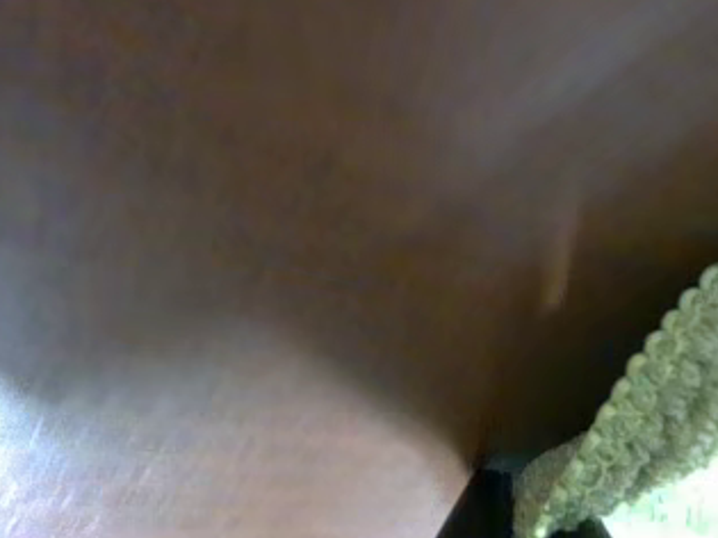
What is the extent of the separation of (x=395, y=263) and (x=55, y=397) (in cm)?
3.0

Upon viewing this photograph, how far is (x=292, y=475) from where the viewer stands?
85 millimetres

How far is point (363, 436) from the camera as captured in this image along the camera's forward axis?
8.3cm

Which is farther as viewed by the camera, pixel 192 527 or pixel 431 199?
pixel 192 527

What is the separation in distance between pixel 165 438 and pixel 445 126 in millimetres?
41

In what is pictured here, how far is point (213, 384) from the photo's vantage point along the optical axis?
70 mm

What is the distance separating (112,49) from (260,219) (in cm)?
1.6

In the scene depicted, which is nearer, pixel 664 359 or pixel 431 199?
pixel 431 199

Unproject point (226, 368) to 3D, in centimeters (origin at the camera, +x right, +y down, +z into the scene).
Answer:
(-1.1, 0.9, 6.9)

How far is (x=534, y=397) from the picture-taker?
8.5 cm

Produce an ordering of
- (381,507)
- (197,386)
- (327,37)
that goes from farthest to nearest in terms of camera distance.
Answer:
(381,507) > (197,386) > (327,37)

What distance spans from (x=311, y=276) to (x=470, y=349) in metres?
0.02

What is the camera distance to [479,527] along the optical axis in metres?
0.07

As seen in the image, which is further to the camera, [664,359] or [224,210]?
[664,359]

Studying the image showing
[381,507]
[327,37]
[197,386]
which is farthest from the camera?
[381,507]

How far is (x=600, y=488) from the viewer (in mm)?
81

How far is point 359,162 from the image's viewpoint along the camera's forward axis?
55 millimetres

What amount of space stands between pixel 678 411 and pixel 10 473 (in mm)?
67

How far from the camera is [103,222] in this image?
0.06 meters

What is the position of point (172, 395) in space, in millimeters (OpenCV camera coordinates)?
(-16, 11, 70)

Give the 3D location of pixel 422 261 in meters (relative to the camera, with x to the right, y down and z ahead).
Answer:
(0.006, -0.001, 0.064)

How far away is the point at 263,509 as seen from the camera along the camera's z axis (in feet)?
0.29
